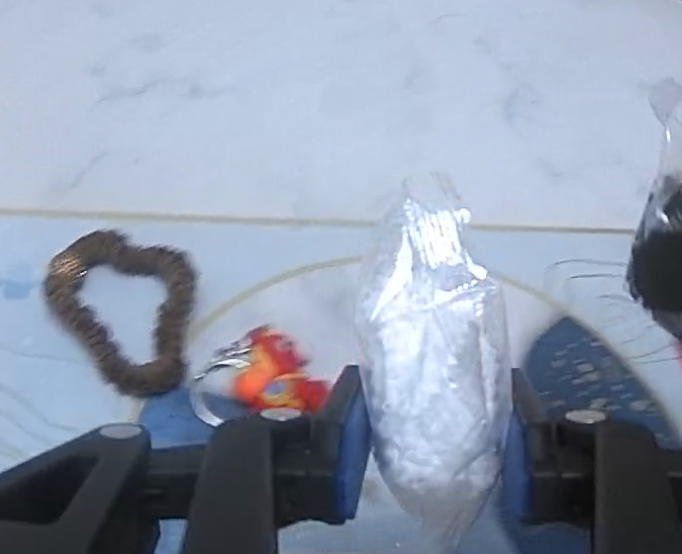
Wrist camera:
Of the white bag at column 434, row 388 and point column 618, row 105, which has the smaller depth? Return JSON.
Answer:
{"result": "white bag at column 434, row 388"}
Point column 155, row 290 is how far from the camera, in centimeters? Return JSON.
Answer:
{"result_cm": 31.4}
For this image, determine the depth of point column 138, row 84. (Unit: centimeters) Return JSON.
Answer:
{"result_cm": 38.7}
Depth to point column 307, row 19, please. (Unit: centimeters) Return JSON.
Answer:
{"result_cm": 45.0}
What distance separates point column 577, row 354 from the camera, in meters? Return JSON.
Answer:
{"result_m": 0.334}
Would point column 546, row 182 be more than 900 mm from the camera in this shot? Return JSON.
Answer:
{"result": false}
